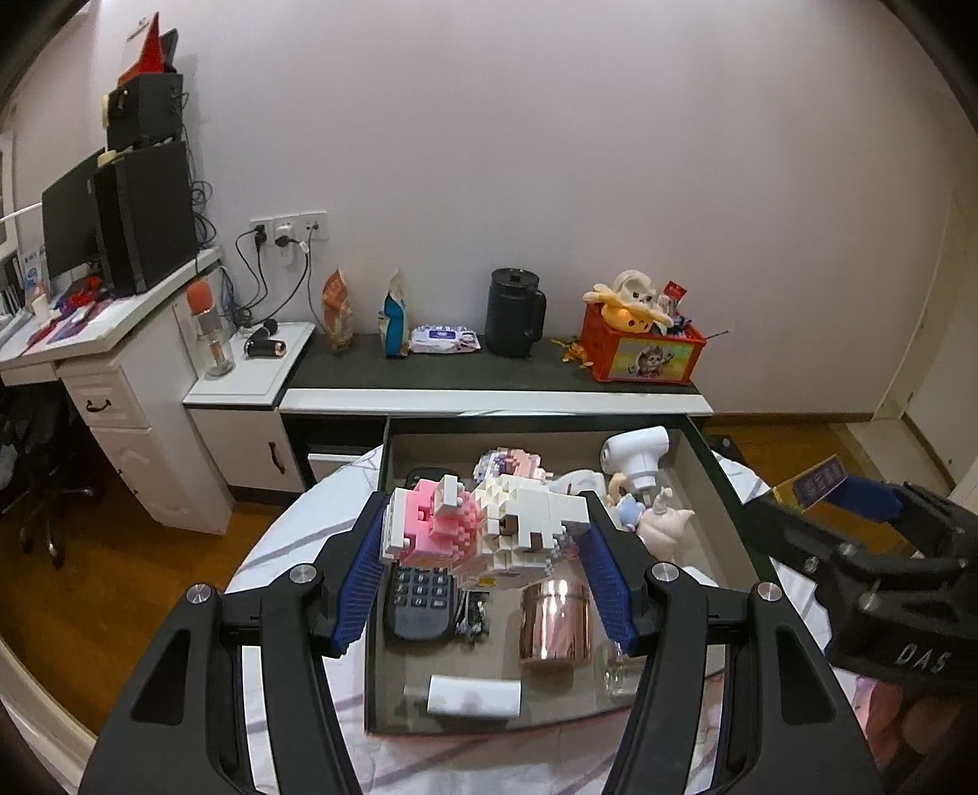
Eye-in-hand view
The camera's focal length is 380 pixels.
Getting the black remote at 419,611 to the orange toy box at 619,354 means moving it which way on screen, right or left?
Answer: Right
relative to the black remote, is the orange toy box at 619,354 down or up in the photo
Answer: Up
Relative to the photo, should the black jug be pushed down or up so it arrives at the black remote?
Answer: Down
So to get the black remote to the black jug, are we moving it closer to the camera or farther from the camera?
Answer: Farther
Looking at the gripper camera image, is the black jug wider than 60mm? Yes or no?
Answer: Yes
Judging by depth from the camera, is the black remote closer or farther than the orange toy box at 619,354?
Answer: Closer
